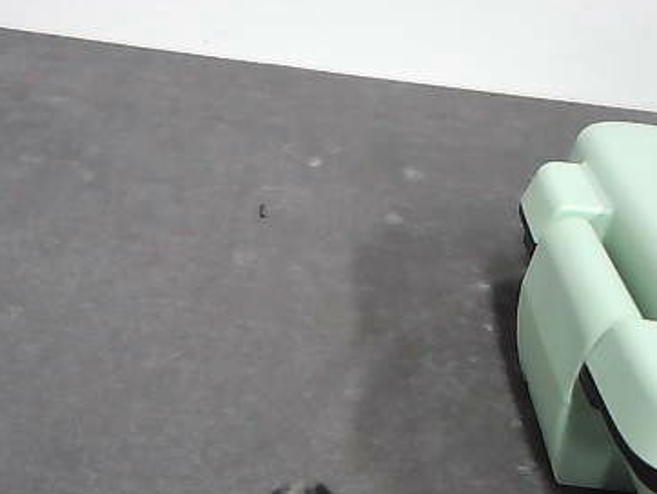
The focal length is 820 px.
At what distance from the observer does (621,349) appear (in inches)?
9.82

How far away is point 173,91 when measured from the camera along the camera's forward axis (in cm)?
61.3

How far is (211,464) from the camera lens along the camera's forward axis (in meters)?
0.28

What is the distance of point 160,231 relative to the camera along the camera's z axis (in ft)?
1.39

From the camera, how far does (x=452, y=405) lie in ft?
1.08

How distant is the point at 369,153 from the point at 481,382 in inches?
9.60

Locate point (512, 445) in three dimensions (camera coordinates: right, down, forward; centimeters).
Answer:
(7.0, 7.6, 31.3)

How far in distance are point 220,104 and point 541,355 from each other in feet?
1.19

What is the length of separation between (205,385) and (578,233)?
0.509 feet

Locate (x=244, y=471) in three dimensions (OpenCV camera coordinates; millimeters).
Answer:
(-29, 78, 282)

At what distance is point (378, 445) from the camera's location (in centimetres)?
30.3

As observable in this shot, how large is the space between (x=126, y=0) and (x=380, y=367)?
452 millimetres

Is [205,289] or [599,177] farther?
[205,289]

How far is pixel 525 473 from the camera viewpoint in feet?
0.99

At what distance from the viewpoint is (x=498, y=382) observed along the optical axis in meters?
0.35

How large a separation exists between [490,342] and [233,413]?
0.424ft

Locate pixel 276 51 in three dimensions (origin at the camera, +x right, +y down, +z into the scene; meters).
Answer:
(-0.043, -0.161, 0.700)

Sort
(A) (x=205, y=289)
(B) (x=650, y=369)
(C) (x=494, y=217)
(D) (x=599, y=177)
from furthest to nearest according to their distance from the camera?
(C) (x=494, y=217)
(A) (x=205, y=289)
(D) (x=599, y=177)
(B) (x=650, y=369)

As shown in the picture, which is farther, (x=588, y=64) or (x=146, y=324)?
(x=588, y=64)

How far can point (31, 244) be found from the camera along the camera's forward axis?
39.6 centimetres

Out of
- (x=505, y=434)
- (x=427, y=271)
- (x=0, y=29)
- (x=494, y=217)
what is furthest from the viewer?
(x=0, y=29)

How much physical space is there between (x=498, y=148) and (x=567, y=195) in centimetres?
25.6

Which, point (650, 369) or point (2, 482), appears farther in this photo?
point (2, 482)
